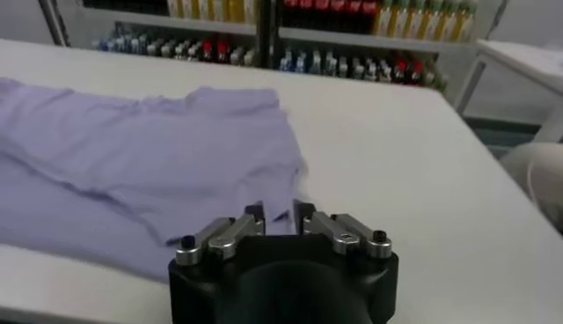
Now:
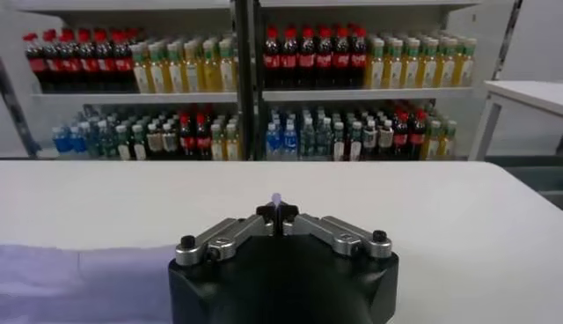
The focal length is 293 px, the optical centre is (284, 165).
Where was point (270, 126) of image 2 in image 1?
[282, 61]
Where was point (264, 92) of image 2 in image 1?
[280, 29]
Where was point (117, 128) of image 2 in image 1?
[148, 48]
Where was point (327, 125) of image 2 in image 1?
[333, 66]
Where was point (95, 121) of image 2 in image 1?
[129, 39]
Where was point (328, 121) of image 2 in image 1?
[334, 62]
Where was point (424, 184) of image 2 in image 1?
[379, 95]
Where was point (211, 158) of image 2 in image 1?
hidden
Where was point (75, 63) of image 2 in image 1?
out of view
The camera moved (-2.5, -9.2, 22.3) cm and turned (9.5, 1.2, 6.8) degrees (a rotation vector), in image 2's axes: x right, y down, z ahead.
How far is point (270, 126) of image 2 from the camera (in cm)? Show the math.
In image 1: (282, 61)
Lens distortion: small
Without the rotation = (282, 61) rotated by (-9.5, -1.2, -6.8) degrees = (267, 114)
Shift in y = 114 - 126 = -12 px
Pixels from centre = 114 - 165 = -51 px
Depth = (focal length × move down - pixels from centre × move ahead) / shift = (293 × (-9.2) - (-51) × 22.3) / (-12) = (-2695.6 - (-1137.3)) / (-12) = -1558.3 / (-12) = 129.9 cm
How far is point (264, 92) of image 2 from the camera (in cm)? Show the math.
In image 1: (280, 29)
Lens distortion: small
Without the rotation = (280, 29) rotated by (-9.5, -1.2, -6.8) degrees = (262, 86)
Shift in y = 86 - 92 = -6 px, too small to triangulate
Depth by eye ≈ 120.1 cm
